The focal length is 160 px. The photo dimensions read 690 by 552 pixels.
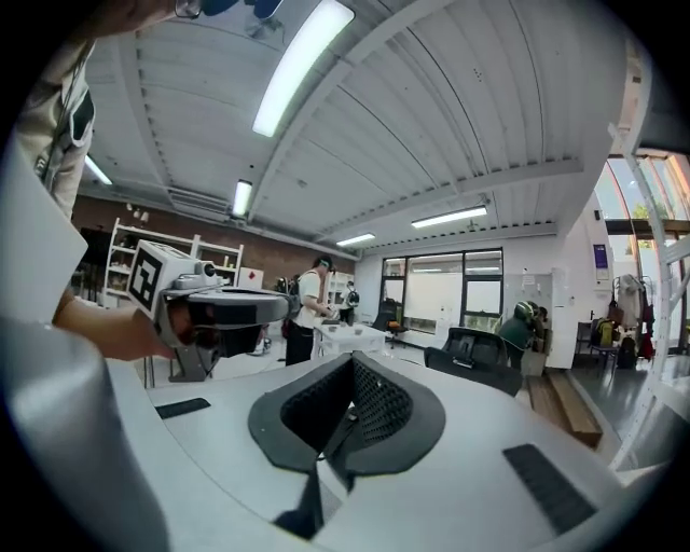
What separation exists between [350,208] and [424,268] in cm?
285.9

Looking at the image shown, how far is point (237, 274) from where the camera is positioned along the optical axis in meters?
3.34

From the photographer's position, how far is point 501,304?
290.6 cm

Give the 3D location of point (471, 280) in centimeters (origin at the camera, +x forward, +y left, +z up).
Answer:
(356.4, -302.4, -17.0)

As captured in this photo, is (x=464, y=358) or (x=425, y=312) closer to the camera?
(x=464, y=358)

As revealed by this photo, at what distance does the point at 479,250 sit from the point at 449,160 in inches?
111.85

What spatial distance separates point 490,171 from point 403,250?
3.59 meters

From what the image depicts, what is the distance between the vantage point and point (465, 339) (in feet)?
2.15

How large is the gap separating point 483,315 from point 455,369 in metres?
3.70

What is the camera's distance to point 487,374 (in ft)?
1.76

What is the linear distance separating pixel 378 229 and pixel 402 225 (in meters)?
0.66

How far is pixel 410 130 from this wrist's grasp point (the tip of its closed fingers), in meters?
2.10

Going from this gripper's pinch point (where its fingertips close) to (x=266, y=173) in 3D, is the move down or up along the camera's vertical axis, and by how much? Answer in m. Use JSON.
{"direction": "up", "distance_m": 1.456}

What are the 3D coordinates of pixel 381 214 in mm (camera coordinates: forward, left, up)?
(3018, -574, 1163)

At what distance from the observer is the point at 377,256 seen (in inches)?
219.22

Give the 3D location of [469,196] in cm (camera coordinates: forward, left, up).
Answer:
(220.0, -195.0, 128.0)

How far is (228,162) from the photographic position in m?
1.83

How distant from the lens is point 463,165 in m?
1.62

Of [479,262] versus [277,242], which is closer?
[479,262]

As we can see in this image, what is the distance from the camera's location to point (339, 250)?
5.46m

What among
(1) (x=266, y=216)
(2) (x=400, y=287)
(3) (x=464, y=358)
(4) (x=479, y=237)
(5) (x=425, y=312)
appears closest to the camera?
(3) (x=464, y=358)

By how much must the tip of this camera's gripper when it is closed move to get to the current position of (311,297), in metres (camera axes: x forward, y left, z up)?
(1.163, 0.315, -0.130)

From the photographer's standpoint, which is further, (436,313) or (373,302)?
(373,302)

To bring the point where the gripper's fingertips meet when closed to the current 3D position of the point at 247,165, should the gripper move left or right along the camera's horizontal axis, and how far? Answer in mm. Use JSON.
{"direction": "left", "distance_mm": 1580}

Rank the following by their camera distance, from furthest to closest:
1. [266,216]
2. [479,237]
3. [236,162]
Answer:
1. [266,216]
2. [479,237]
3. [236,162]

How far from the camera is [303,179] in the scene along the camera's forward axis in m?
2.40

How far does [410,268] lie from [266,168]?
4559 millimetres
